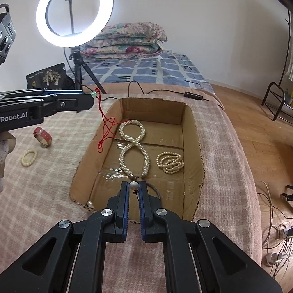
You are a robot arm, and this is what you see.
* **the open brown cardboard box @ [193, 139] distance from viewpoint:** 0.24 metres
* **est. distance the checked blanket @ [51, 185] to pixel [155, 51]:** 1.07 metres
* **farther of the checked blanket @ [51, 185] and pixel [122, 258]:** the checked blanket @ [51, 185]
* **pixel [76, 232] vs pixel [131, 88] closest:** pixel [76, 232]
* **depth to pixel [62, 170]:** 0.24 metres
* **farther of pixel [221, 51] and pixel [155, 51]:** pixel [221, 51]
